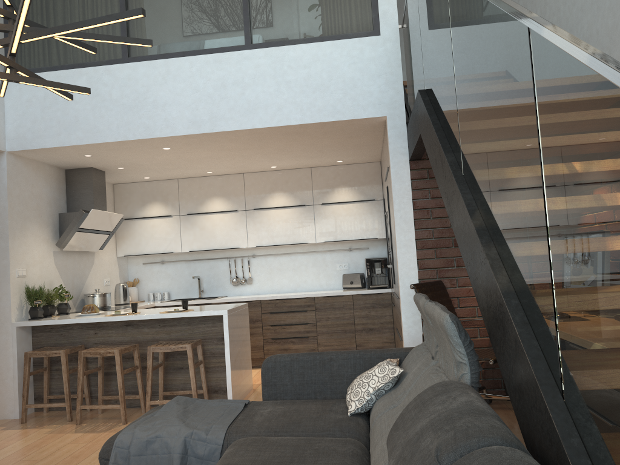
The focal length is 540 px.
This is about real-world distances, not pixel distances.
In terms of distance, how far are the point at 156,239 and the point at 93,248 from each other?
35.0 inches

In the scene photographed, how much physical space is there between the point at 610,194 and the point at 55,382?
514cm

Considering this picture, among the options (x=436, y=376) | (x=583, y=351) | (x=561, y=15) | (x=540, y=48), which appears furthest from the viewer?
(x=561, y=15)

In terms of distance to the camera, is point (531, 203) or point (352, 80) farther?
point (352, 80)

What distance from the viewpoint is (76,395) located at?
487 centimetres

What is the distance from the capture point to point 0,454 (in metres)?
3.79

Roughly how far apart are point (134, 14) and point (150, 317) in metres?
3.20

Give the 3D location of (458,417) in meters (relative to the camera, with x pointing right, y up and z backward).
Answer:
(0.39, -0.49, -1.43)

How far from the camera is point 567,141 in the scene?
3.80ft

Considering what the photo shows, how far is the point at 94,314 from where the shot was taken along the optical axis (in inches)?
199

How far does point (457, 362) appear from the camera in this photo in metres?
1.91

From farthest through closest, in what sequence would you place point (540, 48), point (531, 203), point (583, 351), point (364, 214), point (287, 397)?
point (364, 214)
point (287, 397)
point (531, 203)
point (540, 48)
point (583, 351)

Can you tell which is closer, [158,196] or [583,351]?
[583,351]

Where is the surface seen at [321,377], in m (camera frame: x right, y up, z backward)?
(0.07, -0.86, -3.19)

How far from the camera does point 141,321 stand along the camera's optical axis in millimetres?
4906

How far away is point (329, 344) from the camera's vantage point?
20.7 feet

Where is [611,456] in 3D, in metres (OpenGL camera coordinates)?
(0.59, -0.44, -1.05)

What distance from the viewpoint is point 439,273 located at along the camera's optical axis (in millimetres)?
4430

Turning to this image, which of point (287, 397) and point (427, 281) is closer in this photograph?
point (287, 397)

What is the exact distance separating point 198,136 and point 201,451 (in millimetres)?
2985

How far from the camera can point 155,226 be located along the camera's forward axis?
6874 millimetres

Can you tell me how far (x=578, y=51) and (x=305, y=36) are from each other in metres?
3.94

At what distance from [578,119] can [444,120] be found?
1.73 m
